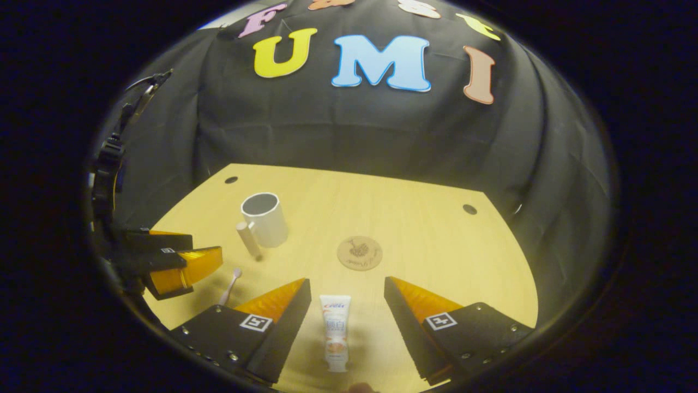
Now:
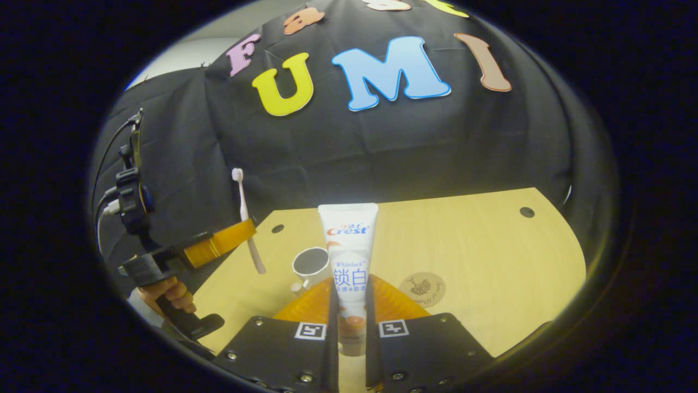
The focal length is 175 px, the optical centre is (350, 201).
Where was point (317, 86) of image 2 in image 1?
[310, 58]
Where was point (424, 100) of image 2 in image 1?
[403, 91]
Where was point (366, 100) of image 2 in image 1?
[350, 79]
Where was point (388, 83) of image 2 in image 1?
[376, 70]
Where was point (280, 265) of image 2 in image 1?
[229, 211]
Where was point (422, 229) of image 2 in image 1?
[366, 199]
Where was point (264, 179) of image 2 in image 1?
[229, 133]
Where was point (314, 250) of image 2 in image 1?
[265, 194]
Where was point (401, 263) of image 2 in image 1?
[342, 223]
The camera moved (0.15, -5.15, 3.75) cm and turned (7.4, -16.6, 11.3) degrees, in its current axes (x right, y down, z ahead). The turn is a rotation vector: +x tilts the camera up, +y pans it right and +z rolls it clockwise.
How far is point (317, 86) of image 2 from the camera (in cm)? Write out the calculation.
Same point in image 1: (310, 58)
Lens distortion: too large to triangulate
Depth ≈ 54.0 cm
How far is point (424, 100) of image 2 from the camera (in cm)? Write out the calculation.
Same point in image 1: (403, 91)
Lens distortion: too large to triangulate
Depth ≈ 42.9 cm
